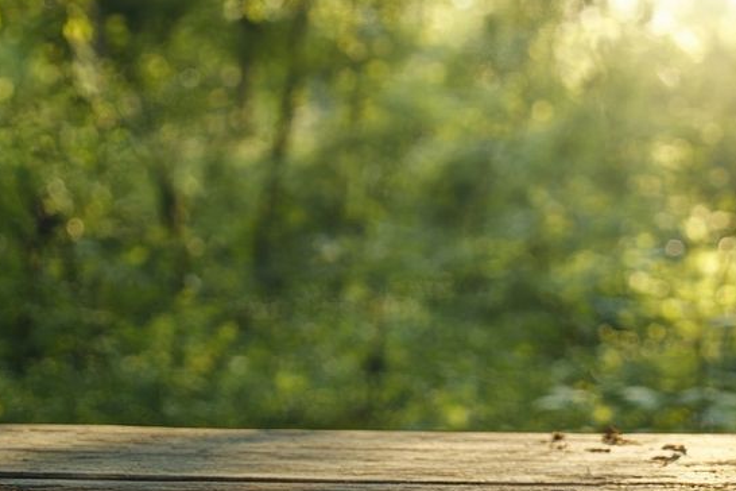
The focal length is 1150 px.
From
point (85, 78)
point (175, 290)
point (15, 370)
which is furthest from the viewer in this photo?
point (85, 78)

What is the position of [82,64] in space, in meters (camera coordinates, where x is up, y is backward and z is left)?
(1.50, -9.73, 2.36)

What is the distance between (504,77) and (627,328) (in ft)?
22.8

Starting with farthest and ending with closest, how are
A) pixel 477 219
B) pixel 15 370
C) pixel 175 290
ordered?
pixel 477 219, pixel 175 290, pixel 15 370

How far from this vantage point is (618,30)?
33.5ft

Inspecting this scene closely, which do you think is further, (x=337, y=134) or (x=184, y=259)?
(x=337, y=134)

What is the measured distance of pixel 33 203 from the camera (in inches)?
306

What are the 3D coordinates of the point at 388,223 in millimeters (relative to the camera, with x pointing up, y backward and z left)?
(246, -12876, -235)

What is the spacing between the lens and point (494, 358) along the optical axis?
687 cm

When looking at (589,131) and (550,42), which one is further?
(589,131)

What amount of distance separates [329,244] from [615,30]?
335 cm

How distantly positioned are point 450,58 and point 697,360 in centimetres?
1076

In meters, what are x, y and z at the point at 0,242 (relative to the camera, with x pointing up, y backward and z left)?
(0.02, -7.68, 2.41)

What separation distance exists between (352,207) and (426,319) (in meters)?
7.45

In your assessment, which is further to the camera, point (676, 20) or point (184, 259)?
point (676, 20)

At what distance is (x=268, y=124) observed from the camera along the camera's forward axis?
1635 centimetres

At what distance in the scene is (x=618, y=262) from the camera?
824cm

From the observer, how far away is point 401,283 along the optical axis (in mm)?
8531

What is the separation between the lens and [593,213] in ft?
39.1

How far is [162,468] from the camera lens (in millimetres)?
1941

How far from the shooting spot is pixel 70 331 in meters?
6.07

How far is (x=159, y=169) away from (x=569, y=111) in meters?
6.31

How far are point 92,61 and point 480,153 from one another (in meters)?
6.26
